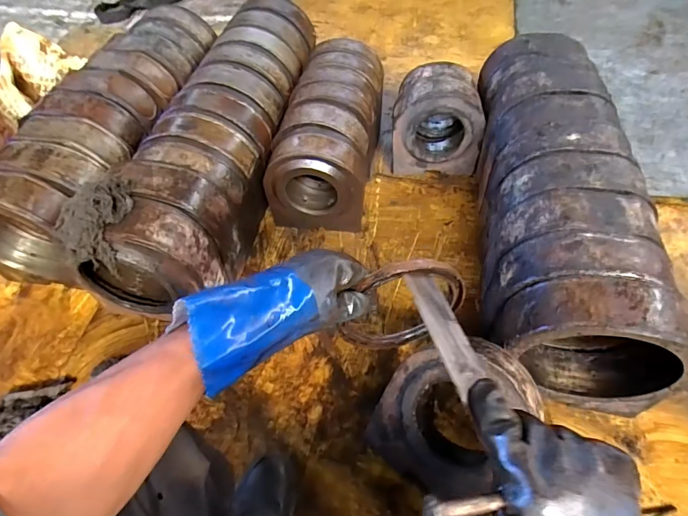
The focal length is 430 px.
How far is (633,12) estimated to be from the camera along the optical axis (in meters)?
1.857

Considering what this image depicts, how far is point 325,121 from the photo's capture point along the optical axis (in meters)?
1.026

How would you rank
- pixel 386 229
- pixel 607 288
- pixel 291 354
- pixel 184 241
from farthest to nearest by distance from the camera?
1. pixel 386 229
2. pixel 291 354
3. pixel 184 241
4. pixel 607 288

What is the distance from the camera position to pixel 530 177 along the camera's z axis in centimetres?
84.3

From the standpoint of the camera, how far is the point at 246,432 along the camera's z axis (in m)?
0.835

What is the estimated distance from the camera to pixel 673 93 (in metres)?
1.470

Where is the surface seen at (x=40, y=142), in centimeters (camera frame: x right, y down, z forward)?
(-66.4, -25.3, 92.9)

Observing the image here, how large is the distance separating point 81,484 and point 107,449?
0.025m

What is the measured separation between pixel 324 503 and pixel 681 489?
0.631m

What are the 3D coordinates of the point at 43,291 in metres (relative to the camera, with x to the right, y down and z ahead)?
(-0.752, 0.084, 1.062)

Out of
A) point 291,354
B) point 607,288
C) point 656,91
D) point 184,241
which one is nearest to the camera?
point 607,288

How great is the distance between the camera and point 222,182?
0.931 m

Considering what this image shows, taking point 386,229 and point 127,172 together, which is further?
point 386,229

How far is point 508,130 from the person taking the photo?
970mm

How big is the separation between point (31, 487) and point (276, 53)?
1.232 m

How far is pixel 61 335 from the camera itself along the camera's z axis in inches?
38.60

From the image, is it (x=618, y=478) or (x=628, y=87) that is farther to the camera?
(x=628, y=87)

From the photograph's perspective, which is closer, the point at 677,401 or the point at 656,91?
the point at 677,401

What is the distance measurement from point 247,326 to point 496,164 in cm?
81.9

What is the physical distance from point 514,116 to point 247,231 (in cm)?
69.5

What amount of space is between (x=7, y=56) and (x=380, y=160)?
1157 millimetres

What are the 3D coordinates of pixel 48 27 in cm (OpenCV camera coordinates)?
(-140.3, -109.6, 201.7)

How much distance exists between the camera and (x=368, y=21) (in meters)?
1.882
